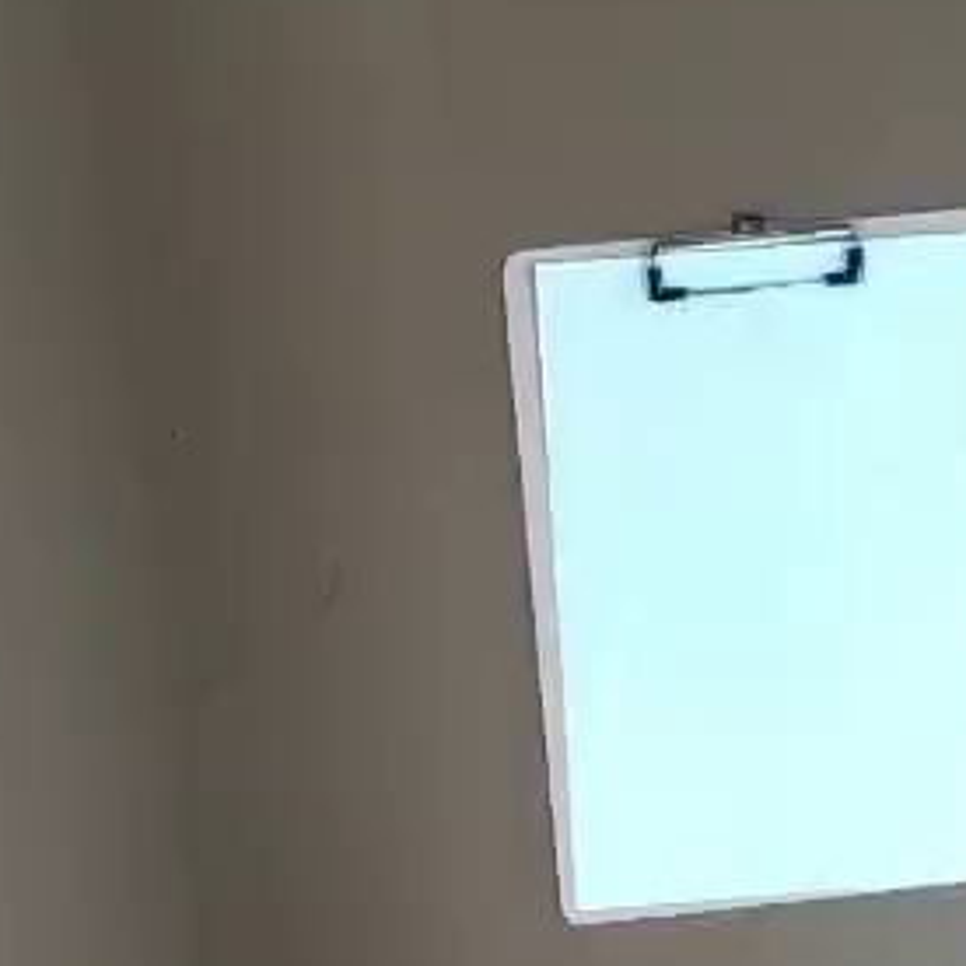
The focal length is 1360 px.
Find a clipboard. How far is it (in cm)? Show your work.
Pixel: (757, 411)
Endpoints: (747, 217), (809, 897)
Apparent span = sqrt((809 - 747)**2 + (897 - 217)**2) = 683 px
True span ~ 31.1 cm
Distance = focal length * true span / apparent span = 1360 * 31.1 / 683 = 61.9 cm
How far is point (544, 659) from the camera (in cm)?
61.7
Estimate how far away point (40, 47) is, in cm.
58.4
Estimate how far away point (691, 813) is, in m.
0.626
